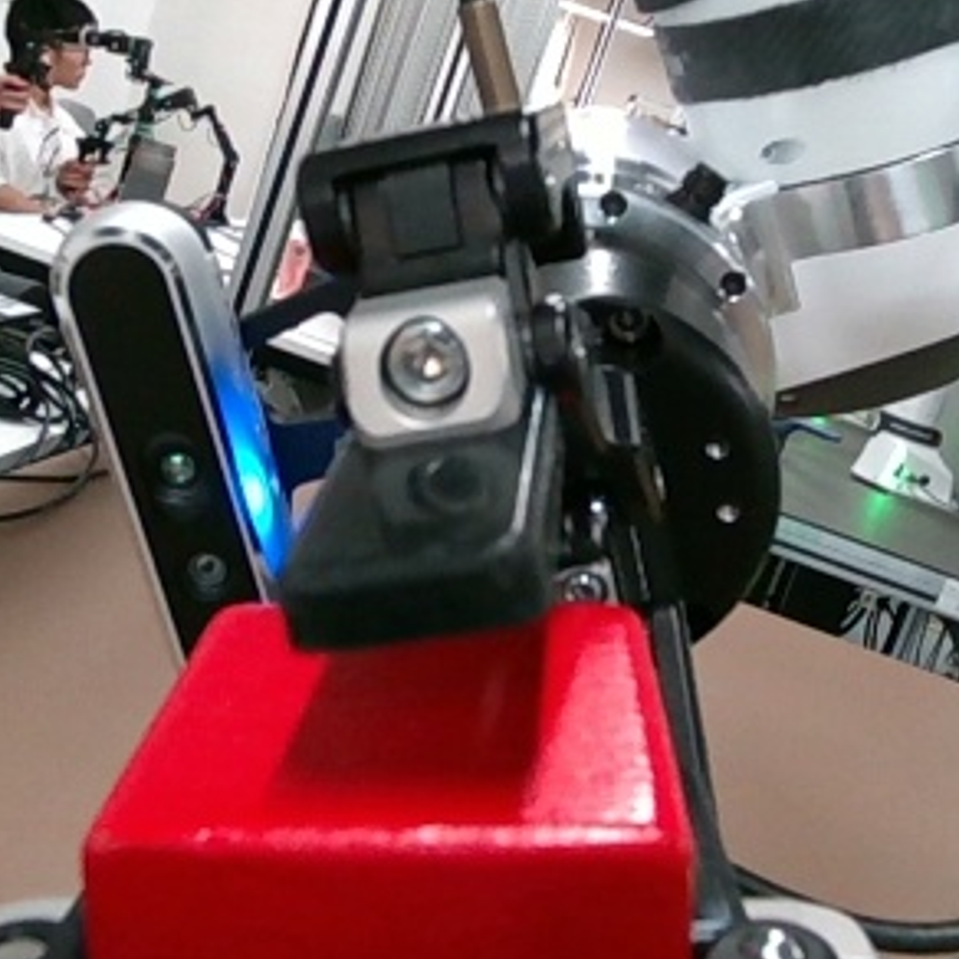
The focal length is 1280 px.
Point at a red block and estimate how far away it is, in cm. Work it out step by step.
Position in the image: (389, 878)
Edges: (87, 865), (691, 865)
Size in the image = 691 - 87 = 604 px
Actual size ≈ 4.9 cm
Distance = focal length * actual size / size in the image = 1280 * 4.9 / 604 = 10.4 cm
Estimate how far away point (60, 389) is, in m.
1.294
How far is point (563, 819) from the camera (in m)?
0.103
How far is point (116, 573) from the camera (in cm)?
93.2
